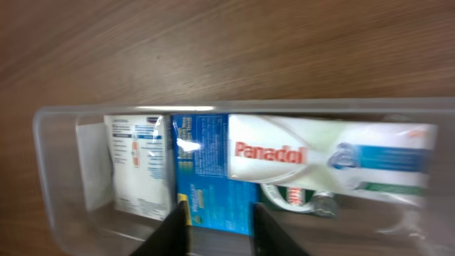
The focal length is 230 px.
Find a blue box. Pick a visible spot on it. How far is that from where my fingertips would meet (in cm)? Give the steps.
Where the fingertips would meet: pixel (224, 211), depth ~ 9.5 cm
Blue box: pixel (220, 198), depth ~ 20.7 cm
Forward = object depth - fingertip depth = 20.7 - 9.5 = 11.2 cm
Right of the fingertips ~ -0.4 cm
Down from the fingertips ~ 2.9 cm
Distance = sqrt(forward**2 + right**2 + down**2) = sqrt(11.2**2 + (-0.4)**2 + 2.9**2) = 11.6 cm
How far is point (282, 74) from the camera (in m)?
0.21
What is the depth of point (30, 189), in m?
0.39
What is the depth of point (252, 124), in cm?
16.3
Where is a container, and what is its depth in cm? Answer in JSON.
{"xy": [95, 230], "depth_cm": 33.5}
